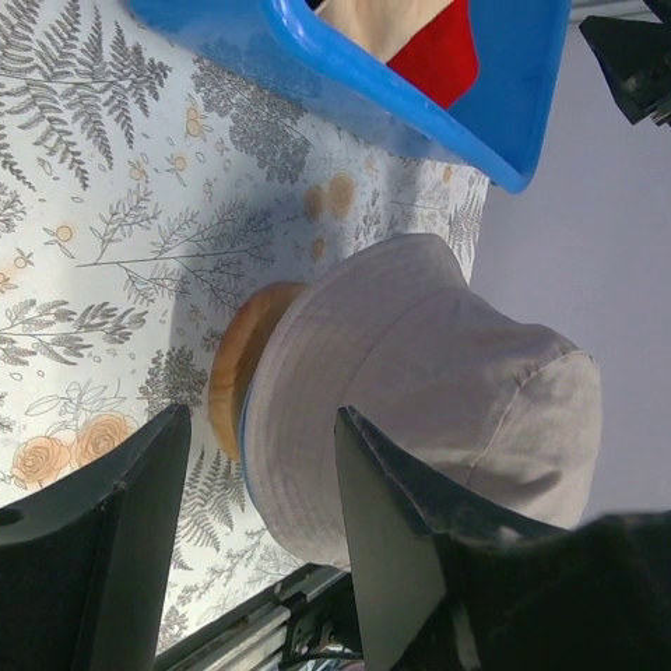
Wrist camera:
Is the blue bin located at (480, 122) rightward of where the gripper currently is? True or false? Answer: True.
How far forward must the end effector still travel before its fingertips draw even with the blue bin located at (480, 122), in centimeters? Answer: 38.2 cm.
